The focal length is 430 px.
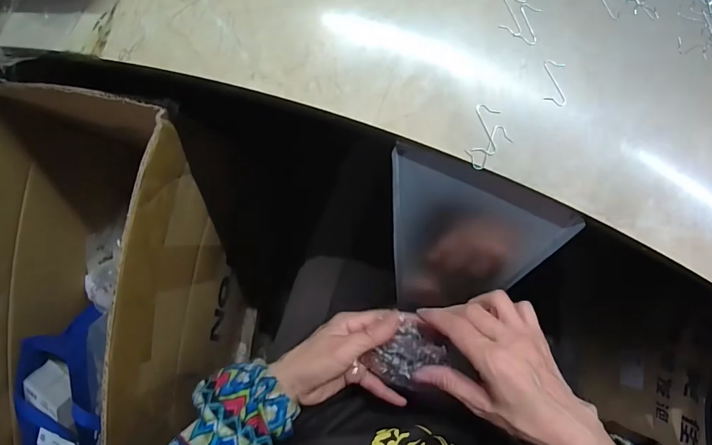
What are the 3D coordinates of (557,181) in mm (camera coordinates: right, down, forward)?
(138, -33, 279)

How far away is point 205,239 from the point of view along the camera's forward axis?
1.630 ft

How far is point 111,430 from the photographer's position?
12.96 inches

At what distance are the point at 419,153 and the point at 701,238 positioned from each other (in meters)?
0.241

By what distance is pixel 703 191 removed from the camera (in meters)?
0.272

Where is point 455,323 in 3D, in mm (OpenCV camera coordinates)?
(72, 73, 305)

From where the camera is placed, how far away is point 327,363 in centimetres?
35.0

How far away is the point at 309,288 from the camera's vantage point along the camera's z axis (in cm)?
49.5

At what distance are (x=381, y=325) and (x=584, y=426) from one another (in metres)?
0.185

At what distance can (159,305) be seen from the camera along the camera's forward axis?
1.352 ft

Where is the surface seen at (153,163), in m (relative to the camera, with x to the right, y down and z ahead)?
(-0.172, -0.056, 0.338)

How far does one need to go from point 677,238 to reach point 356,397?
34.9 cm

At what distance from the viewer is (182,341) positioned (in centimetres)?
48.5

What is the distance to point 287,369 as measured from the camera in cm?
35.7

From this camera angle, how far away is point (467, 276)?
381mm
